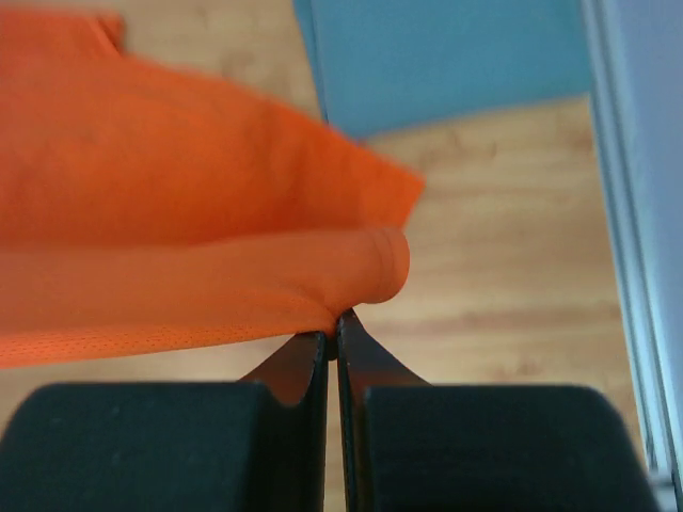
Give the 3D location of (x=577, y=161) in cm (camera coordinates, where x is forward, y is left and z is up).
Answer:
(41.0, -24.2, 9.3)

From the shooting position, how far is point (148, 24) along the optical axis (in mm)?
438

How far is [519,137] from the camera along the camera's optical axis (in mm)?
415

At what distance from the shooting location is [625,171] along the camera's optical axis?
40.7 cm

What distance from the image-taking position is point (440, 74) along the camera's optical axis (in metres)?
0.40

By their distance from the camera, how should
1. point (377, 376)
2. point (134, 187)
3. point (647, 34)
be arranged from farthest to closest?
point (647, 34)
point (134, 187)
point (377, 376)

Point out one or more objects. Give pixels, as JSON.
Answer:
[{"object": "orange t-shirt", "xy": [183, 257]}]

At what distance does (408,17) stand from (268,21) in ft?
0.48

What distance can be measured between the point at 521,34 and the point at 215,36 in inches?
12.22

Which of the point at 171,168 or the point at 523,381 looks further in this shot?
the point at 523,381

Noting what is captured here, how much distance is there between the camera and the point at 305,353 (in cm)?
9.5

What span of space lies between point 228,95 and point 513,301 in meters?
0.33

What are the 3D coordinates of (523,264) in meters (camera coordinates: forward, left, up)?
(0.406, -0.184, -0.010)

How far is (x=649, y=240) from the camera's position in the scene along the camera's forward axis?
40.2 centimetres

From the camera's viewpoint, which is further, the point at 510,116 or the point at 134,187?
the point at 510,116

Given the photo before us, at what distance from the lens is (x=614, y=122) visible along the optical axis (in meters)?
0.41

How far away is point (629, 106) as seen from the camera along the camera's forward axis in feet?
1.33

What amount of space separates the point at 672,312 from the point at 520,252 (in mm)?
158
